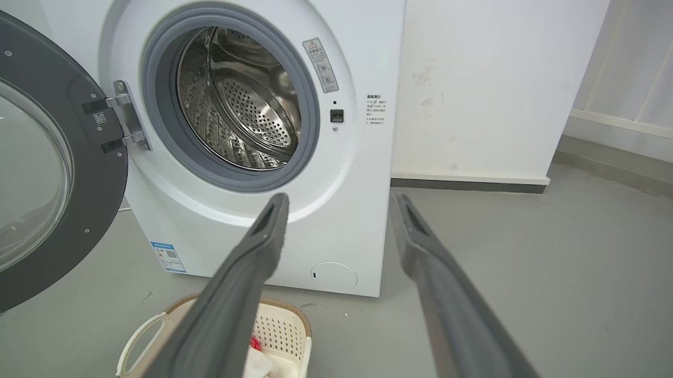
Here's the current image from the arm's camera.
Operator: What is the distance between the camera and pixel (70,145)? Reply in plain English.
Robot: Roughly 16.1 inches from the viewpoint.
Operator: How far from pixel (385,150) is pixel (566,176)? Reply in plain English.
Robot: roughly 47.9 inches
Operator: Depth to pixel (566,176), please. Reply in plain English.
Robot: Depth: 45.4 inches.
Operator: How far away from the viewer does pixel (601,83) sit? Reply in plain English.
Robot: 43.8 inches from the camera.
Operator: From pixel (601,83), how far is pixel (446,276)? Reply in plain English.
Robot: 65.3 inches
Operator: Relative to pixel (446,276), how far back does pixel (385,150) sit? Reply in plain English.
Robot: 14.4 inches, approximately.
